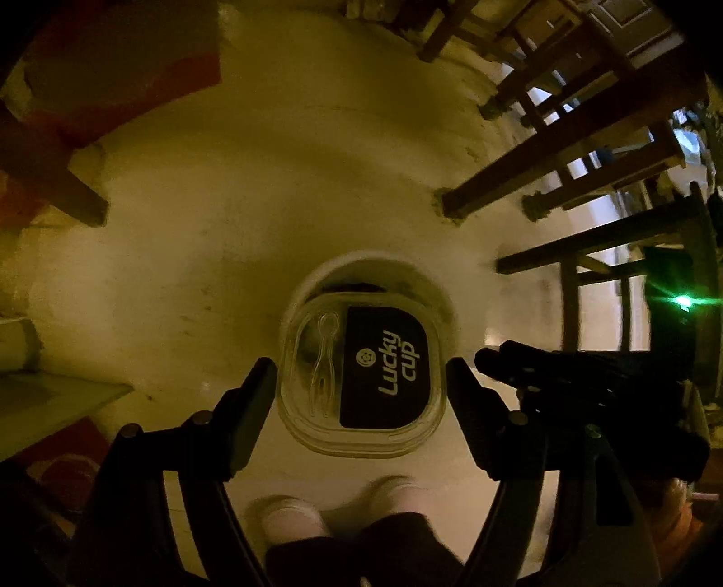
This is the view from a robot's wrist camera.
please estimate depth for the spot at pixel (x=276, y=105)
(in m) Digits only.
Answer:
0.388
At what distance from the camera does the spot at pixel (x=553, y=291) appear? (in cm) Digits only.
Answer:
55.9
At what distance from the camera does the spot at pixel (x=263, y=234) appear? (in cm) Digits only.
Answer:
36.6
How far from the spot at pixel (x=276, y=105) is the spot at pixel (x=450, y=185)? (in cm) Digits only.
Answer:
35.1
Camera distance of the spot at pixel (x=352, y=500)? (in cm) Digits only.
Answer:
37.0
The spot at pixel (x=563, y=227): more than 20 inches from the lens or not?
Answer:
Yes.
